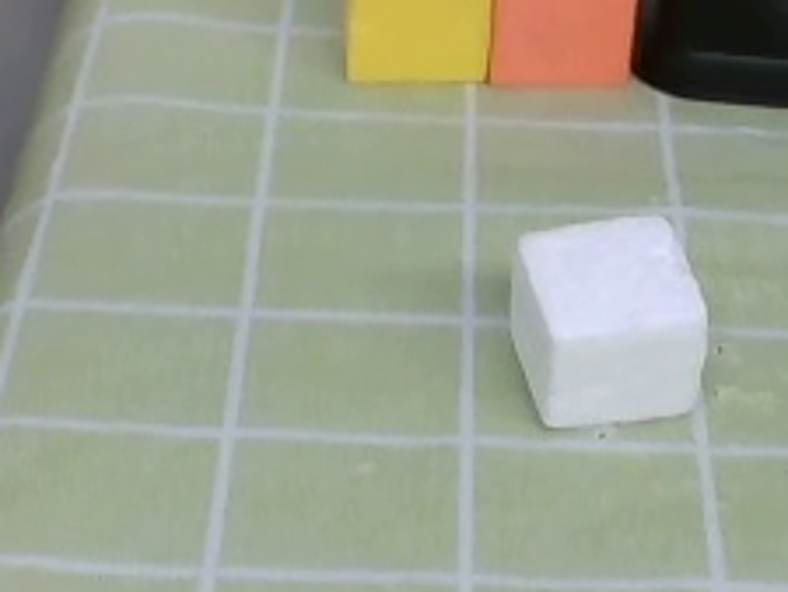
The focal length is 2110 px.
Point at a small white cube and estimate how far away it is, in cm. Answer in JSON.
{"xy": [607, 299], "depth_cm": 43.9}
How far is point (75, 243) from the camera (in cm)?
49.0
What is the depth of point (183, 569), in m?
0.413
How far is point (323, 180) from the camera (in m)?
0.516
